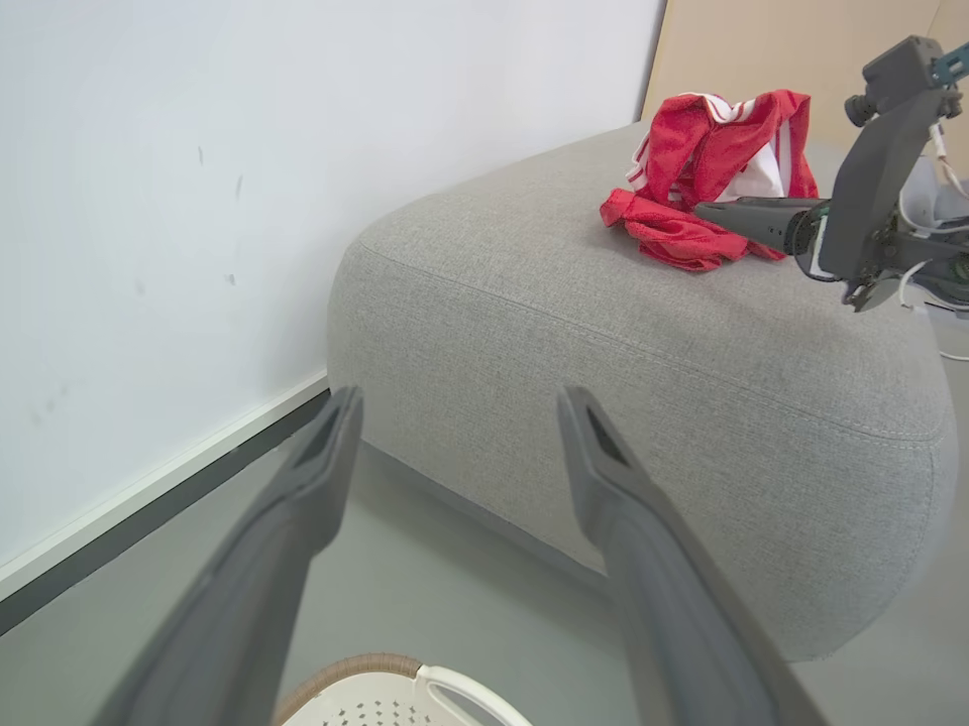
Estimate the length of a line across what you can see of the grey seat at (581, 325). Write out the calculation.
Physical size: about 49.9 cm
Edge pixels: (387, 215), (941, 529)
Size in the image = sqrt((941 - 387)^2 + (529 - 215)^2) = 637 px
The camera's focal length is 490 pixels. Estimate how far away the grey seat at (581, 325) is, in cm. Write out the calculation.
Distance = focal length * physical size / size in the image = 490 * 49.9 / 637 = 38.4 cm
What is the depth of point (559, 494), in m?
0.414
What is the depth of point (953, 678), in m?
0.476
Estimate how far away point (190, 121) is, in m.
0.421
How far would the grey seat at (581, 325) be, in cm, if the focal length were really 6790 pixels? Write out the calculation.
Distance = focal length * physical size / size in the image = 6790 * 49.9 / 637 = 531.9 cm
